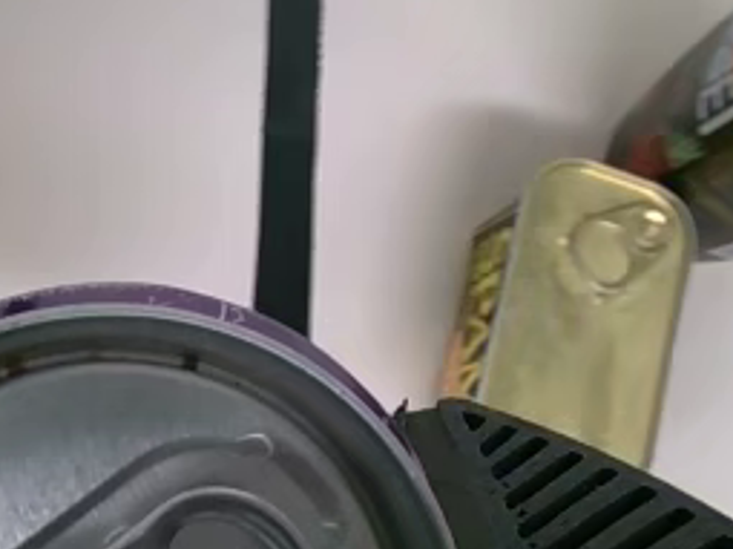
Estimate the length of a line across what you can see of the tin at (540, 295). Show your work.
Physical span ≈ 6.2 cm
Endpoints: (469, 278), (673, 328)
Apparent span = √((673 − 469)² + (328 − 278)²) = 210 px
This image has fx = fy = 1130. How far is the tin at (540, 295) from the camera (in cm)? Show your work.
Depth = focal length × physical span ÷ apparent span = 1130 × 6.2 ÷ 210 = 33.4 cm
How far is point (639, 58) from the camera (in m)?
0.402
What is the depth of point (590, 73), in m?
0.398
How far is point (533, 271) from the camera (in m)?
0.336
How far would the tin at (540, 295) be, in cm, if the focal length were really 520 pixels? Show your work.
Depth = focal length × physical span ÷ apparent span = 520 × 6.2 ÷ 210 = 15.4 cm
